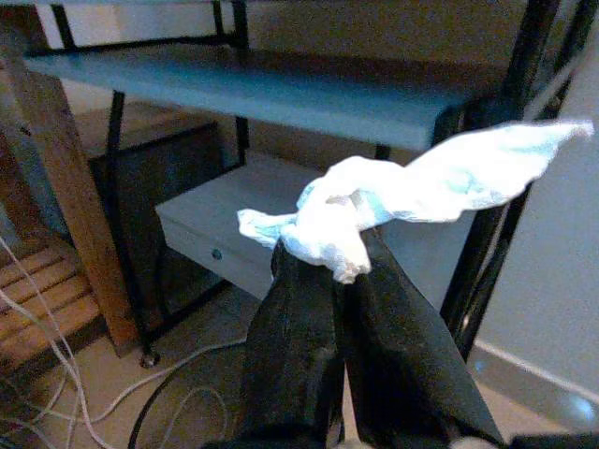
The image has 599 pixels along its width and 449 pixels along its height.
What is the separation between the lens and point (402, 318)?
2.44 inches

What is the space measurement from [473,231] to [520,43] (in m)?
0.14

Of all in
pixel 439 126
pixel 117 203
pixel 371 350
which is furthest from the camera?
pixel 117 203

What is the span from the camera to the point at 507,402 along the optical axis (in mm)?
753

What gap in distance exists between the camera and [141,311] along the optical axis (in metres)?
0.79

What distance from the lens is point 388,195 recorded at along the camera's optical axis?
0.07 meters

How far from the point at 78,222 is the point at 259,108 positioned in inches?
21.26

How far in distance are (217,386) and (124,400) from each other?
18.8cm

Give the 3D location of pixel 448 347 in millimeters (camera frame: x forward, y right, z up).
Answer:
(60, 24, -20)

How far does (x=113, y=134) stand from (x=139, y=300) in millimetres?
354

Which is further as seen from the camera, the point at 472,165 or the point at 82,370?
the point at 82,370

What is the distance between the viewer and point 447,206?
73 millimetres

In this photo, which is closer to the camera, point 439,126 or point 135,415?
point 439,126

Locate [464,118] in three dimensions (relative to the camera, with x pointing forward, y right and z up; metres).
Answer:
(0.230, 0.102, 0.063)

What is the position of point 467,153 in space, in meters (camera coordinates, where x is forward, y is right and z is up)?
(0.072, 0.033, 0.013)

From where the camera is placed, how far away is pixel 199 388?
0.78 m

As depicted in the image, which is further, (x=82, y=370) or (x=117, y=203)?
(x=82, y=370)

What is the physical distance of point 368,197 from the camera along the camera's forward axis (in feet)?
0.24

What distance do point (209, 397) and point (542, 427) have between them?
2.139 ft

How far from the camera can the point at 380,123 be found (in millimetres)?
199

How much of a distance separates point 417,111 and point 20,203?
41.10 inches

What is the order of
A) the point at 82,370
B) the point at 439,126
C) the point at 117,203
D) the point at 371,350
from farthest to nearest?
the point at 82,370 > the point at 117,203 > the point at 439,126 > the point at 371,350

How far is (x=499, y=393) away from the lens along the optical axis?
760 millimetres
